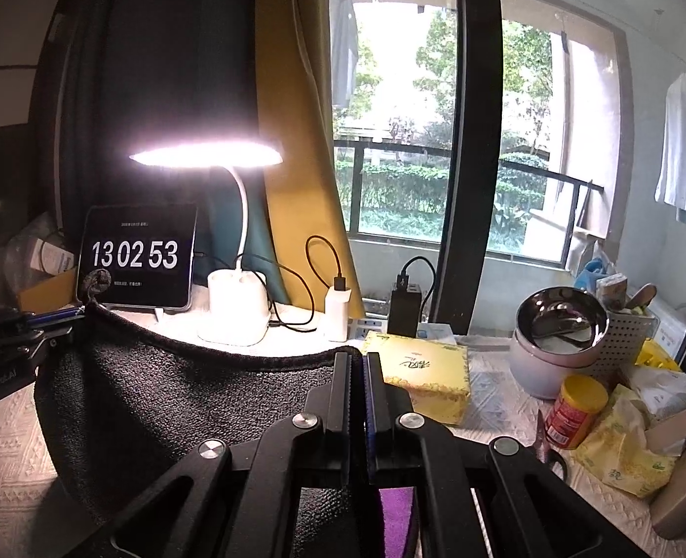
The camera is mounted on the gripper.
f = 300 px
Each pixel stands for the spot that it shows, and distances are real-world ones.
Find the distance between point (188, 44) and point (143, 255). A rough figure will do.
~15 inches.
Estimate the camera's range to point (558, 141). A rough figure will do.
~74 inches.
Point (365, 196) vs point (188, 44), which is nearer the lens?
Point (188, 44).
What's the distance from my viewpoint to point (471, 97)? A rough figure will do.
~16 inches.
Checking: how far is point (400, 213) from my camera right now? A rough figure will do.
~78 inches.
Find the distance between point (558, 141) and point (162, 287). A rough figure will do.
~111 inches.
